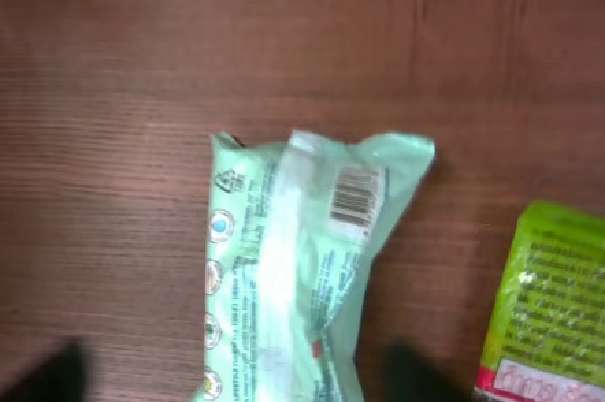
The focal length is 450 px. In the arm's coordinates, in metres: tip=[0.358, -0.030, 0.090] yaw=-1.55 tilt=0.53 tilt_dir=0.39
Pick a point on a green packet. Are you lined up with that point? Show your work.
Green packet: pixel (575, 378)
Where the gripper would land: (270, 306)
Offset right in the image ≈ 0.104 m
Offset up in the image ≈ -0.024 m
Image right, in the arm's axes = (cos(yaw), sin(yaw)) = (cos(-1.55), sin(-1.55)) = (0.021, -1.000)
Image up, in the arm's axes = (-sin(yaw), cos(yaw)) = (1.000, 0.021)
Move = offset right × image right + offset up × image up = 0.104 × (0.021, -1.000) + (-0.024) × (1.000, 0.021) = (-0.022, -0.105) m
New position = tip + move = (0.358, -0.030) + (-0.022, -0.105) = (0.336, -0.135) m
Length of the move = √((-0.022)² + (-0.105)²) = 0.107 m
Lined up (within 0.02 m)? 0.107 ≥ 0.02, so no
